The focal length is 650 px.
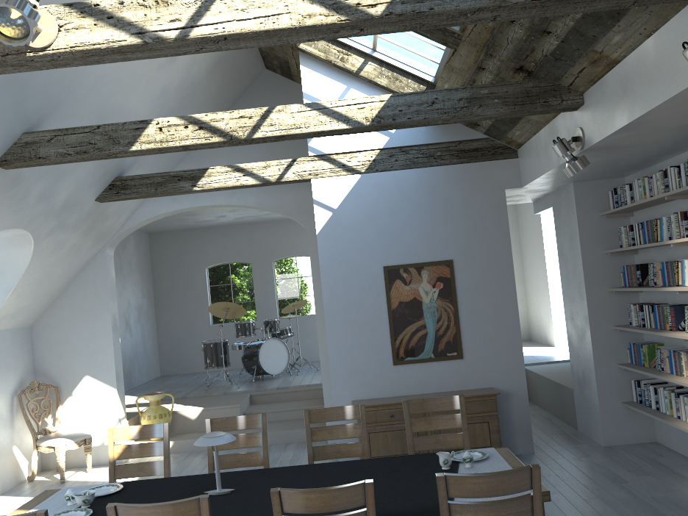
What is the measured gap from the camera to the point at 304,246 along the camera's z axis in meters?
13.4

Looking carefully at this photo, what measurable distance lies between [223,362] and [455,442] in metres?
6.33

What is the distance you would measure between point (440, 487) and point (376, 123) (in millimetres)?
2931

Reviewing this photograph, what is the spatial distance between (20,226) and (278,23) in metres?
4.17

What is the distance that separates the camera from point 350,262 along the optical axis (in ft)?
22.7

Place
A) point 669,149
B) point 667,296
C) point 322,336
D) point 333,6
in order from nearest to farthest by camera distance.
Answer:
point 333,6 → point 669,149 → point 667,296 → point 322,336

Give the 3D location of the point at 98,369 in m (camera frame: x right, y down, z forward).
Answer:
(-3.09, 1.40, 8.16)

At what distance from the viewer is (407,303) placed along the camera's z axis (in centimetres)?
688

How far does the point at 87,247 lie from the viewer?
25.6 feet

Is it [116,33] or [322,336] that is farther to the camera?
[322,336]

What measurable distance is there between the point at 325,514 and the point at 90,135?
3.38 meters

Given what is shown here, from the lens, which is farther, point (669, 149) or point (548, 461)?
point (548, 461)

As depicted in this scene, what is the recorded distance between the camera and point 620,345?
683cm

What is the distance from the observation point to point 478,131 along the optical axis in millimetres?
6935

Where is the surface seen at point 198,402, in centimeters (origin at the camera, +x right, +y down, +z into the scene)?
(-209, 208, 937)

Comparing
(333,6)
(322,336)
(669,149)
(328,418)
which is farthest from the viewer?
(322,336)

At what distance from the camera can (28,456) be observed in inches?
307

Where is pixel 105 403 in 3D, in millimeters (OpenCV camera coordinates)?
(-2994, 1831, 8134)

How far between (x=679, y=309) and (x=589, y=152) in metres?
1.74

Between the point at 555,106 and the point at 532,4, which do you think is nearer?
the point at 532,4

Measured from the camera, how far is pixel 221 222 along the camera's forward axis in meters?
12.8

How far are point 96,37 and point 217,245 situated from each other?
10504 millimetres

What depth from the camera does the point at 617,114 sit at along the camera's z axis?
443cm
